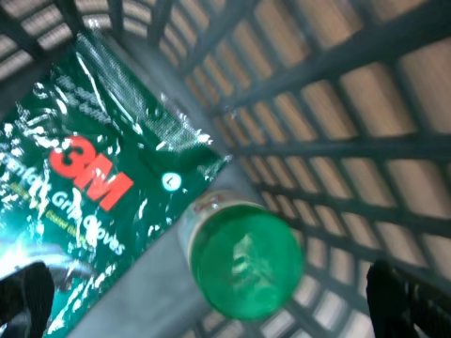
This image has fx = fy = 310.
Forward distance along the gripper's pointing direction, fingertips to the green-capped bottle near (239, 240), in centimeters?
6.1
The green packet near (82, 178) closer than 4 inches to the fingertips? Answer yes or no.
no
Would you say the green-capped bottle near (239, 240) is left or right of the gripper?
right
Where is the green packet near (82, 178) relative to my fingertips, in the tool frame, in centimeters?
left: 9.3, down: 3.1, forward: 12.4
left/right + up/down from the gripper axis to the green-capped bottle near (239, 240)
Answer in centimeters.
right: 1.6, down: 3.5
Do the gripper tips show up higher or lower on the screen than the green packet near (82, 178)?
lower
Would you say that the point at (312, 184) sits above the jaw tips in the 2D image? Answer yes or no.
yes
